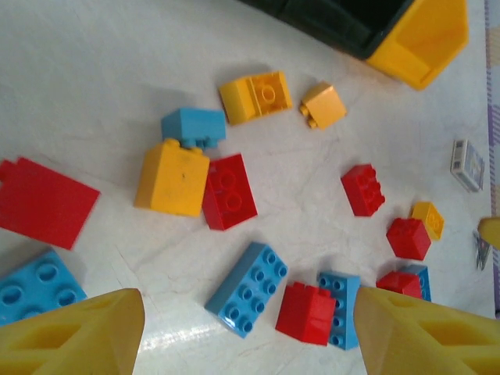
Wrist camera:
Operator: If we want the small yellow-orange studded plastic brick at (323,108) and the light blue plastic brick at (238,302) less likely to touch, which way should the small yellow-orange studded plastic brick at (323,108) be nudged sideways in the picture, left or right?
Robot: right
Operator: Suppose the light blue plastic brick at (238,302) stays put and the small yellow-orange studded plastic brick at (323,108) gets nudged away from it. Seen from the camera, does the small yellow-orange studded plastic brick at (323,108) slide right or left?
Robot: right
